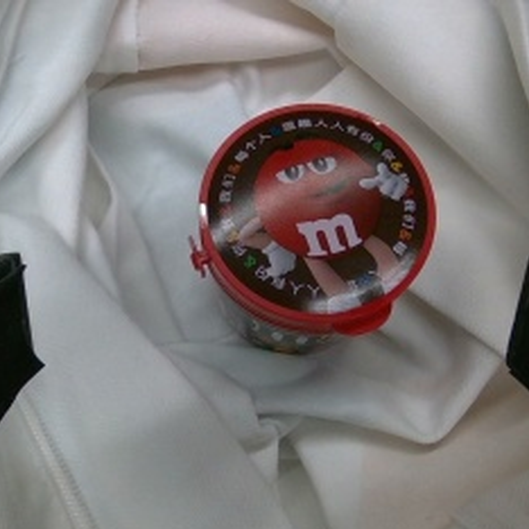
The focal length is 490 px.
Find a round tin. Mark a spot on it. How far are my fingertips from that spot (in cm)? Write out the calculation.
Where the fingertips would meet: pixel (279, 280), depth ≈ 11.2 cm
Round tin: pixel (317, 200), depth ≈ 13.0 cm
Ahead = object depth − fingertip depth = 13.0 − 11.2 = 1.8 cm
Right of the fingertips ≈ 1.2 cm
Down from the fingertips ≈ -2.1 cm
Straight-line distance = √(ahead² + right² + down²) = √(1.8² + 1.2² + (-2.1)²) = 3.0 cm
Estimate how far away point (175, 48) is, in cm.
22.0
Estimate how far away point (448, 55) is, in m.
0.192
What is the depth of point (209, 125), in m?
0.225
